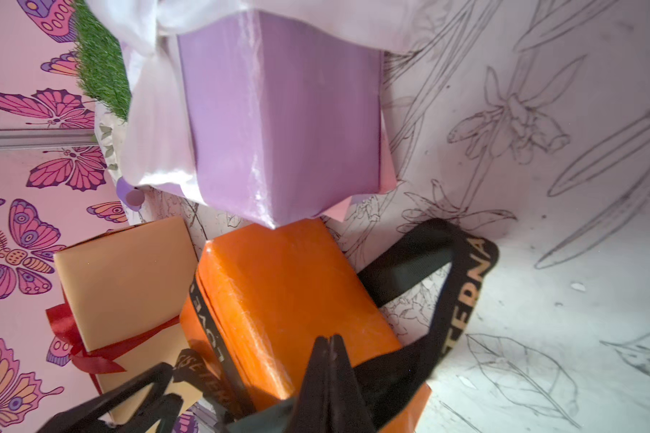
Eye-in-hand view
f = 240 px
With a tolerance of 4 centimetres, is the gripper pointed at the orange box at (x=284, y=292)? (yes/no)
Yes
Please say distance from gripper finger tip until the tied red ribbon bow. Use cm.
33.7 centimetres from the fingertips.
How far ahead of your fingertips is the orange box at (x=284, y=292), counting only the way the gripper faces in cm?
The orange box at (x=284, y=292): 3.4 centimetres.
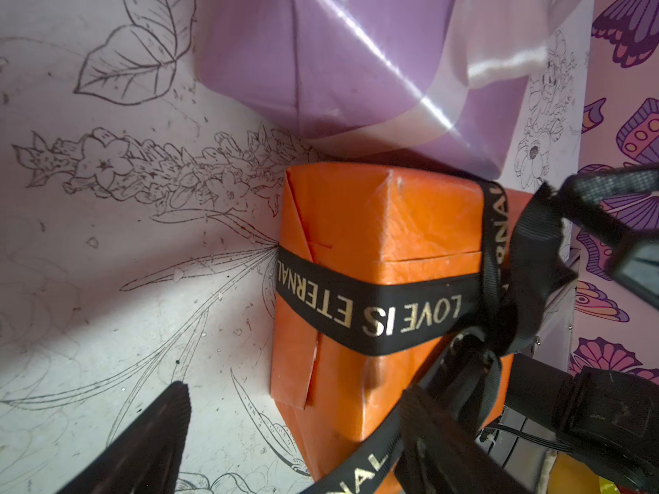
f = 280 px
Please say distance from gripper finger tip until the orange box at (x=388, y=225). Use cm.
6.5 centimetres from the fingertips.
